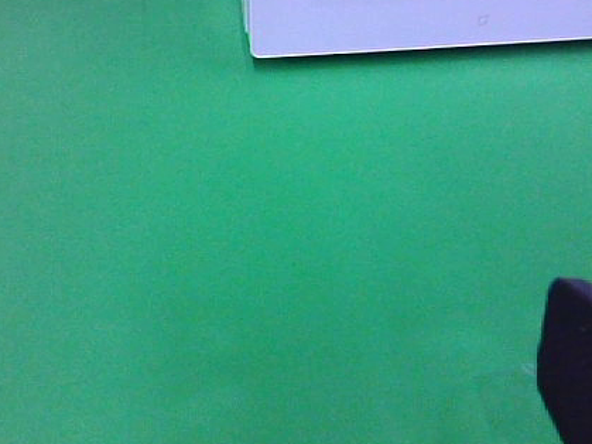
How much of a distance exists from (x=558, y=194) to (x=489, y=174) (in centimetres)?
4.5

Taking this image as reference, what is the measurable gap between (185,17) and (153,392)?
0.322 meters

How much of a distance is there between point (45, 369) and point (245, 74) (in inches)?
10.30

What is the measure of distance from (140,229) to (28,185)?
8.7cm

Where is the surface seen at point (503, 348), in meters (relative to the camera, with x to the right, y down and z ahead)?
(0.117, 0.071, 0.414)

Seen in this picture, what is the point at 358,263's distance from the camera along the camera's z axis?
1.451 ft

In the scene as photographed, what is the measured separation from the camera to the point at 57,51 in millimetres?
546

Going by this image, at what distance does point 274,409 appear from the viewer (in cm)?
38.9

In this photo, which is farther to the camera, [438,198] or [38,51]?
[38,51]

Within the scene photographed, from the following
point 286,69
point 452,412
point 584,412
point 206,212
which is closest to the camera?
point 584,412

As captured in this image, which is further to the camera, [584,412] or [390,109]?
[390,109]

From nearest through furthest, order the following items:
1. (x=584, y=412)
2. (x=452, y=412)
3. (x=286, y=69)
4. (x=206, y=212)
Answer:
(x=584, y=412), (x=452, y=412), (x=206, y=212), (x=286, y=69)

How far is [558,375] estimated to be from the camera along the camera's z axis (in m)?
0.122

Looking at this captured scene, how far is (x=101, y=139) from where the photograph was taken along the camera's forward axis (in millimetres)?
493

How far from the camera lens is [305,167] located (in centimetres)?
48.5

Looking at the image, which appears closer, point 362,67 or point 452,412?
point 452,412

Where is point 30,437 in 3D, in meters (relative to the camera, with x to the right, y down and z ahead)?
(-0.139, 0.112, 0.375)

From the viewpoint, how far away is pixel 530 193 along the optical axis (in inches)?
18.83

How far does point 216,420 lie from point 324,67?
0.284 meters

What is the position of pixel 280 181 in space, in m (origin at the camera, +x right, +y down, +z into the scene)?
(-0.011, -0.028, 0.477)

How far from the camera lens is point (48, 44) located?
1.803 feet

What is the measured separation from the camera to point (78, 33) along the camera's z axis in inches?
21.98

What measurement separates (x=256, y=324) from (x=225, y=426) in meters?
0.060
